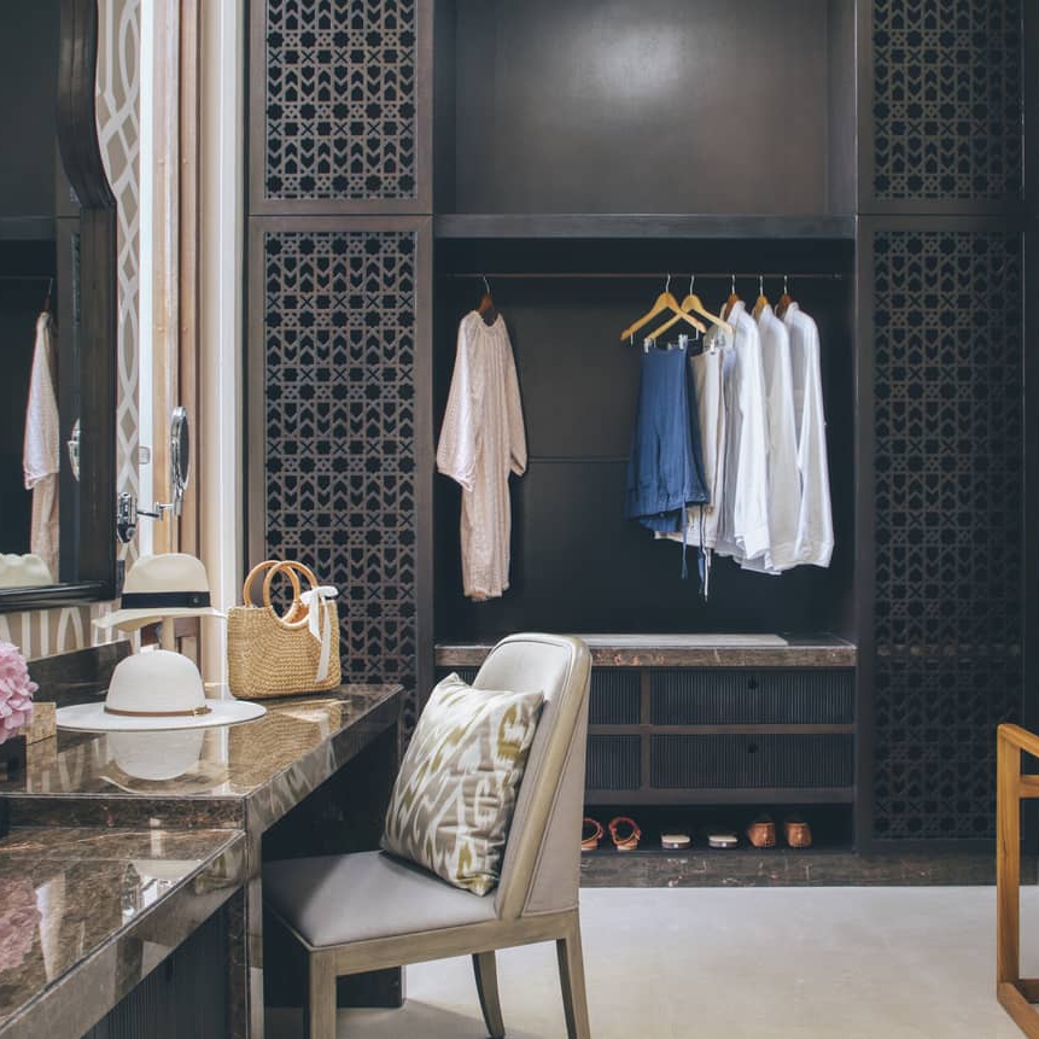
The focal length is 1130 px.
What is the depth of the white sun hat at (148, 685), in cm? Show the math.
Edge pixels: (56, 711), (266, 710)
Actual size: about 37.5 cm
Size in pixels = sqrt((266 - 56)^2 + (711 - 710)^2) = 210 px
Depth = focal length * actual size / size in pixels = 1130 * 37.5 / 210 = 201.8 cm
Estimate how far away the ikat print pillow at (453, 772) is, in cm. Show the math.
Edge pixels: (487, 689), (438, 879)
Actual size: about 33.4 cm
Size in pixels = sqrt((487 - 438)^2 + (879 - 689)^2) = 196 px
Depth = focal length * actual size / size in pixels = 1130 * 33.4 / 196 = 192.6 cm
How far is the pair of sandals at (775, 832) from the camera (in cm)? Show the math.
Edge pixels: (746, 834), (812, 834)
Actual size: about 20.6 cm
Size in pixels = 812 - 746 = 66 px
Depth = focal length * actual size / size in pixels = 1130 * 20.6 / 66 = 352.7 cm
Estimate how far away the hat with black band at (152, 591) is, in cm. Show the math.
Edge pixels: (98, 627), (220, 611)
Actual size: about 23.4 cm
Size in pixels = sqrt((220 - 98)^2 + (627 - 611)^2) = 123 px
Depth = focal length * actual size / size in pixels = 1130 * 23.4 / 123 = 215.0 cm
